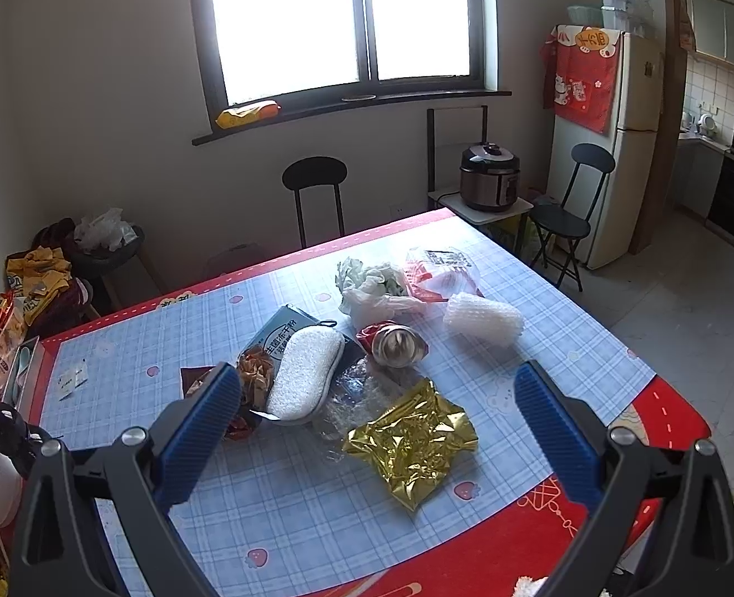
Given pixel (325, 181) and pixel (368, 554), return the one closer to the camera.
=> Pixel (368, 554)
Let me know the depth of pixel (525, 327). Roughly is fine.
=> 21 inches
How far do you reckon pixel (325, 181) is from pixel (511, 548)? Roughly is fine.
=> 49 inches
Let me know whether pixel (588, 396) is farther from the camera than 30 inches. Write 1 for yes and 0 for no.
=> 0
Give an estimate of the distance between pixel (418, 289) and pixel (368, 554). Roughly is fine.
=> 16 inches
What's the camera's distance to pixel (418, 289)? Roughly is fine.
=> 23 inches
